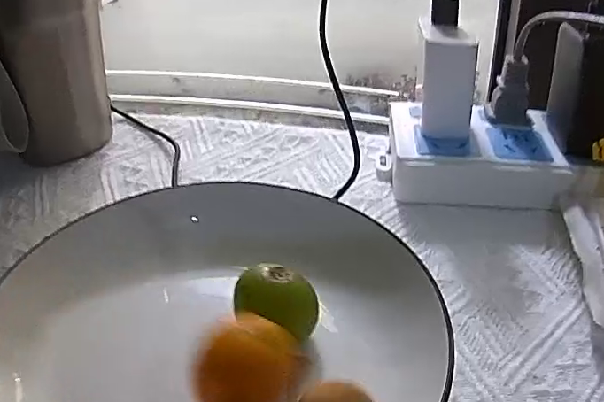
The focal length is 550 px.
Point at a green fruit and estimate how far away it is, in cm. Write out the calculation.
Pixel: (276, 299)
Edge pixels: (238, 279), (319, 320)
Size in pixels = √((319 - 238)² + (320 - 279)²) = 91 px
True size ≈ 3.3 cm
Distance = focal length × true size / size in pixels = 550 × 3.3 / 91 = 19.9 cm
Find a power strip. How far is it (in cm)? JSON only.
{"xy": [483, 151], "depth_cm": 26.8}
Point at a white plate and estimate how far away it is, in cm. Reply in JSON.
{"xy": [111, 320], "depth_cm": 22.3}
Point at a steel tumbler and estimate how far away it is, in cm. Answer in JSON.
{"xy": [44, 36], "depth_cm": 26.9}
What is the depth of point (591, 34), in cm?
22.2
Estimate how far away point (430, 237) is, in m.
0.260
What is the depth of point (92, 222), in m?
0.237
